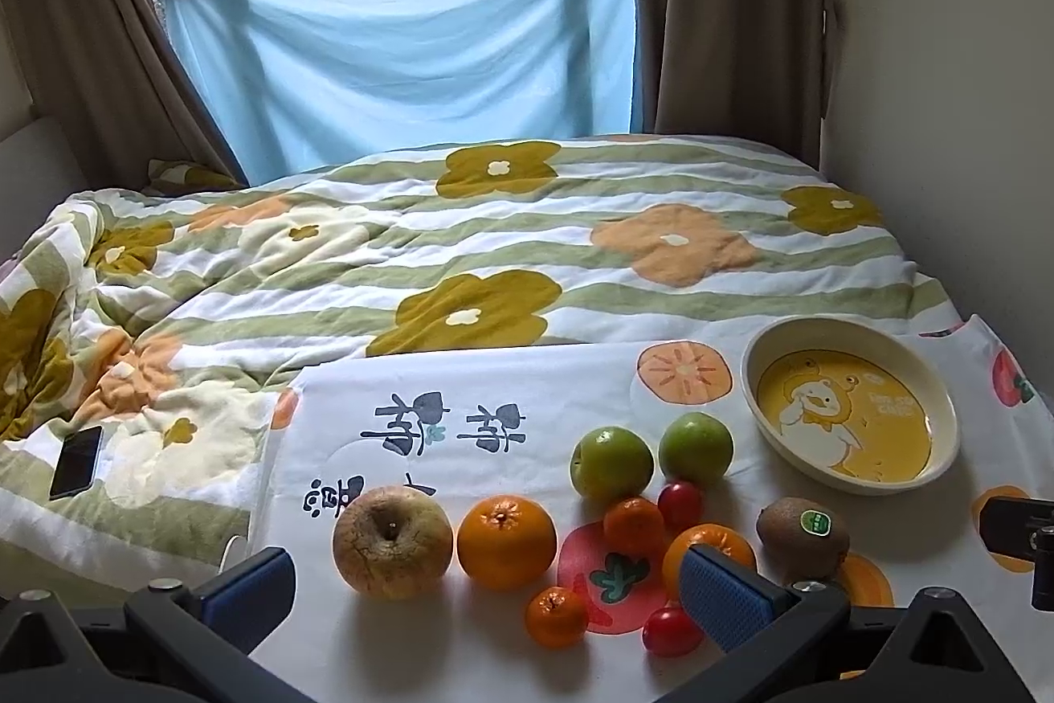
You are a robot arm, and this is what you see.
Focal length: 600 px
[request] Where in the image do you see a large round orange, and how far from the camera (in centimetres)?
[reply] (508,542), 34.2cm
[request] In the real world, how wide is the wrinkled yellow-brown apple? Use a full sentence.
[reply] The wrinkled yellow-brown apple is approximately 7.1cm in width.
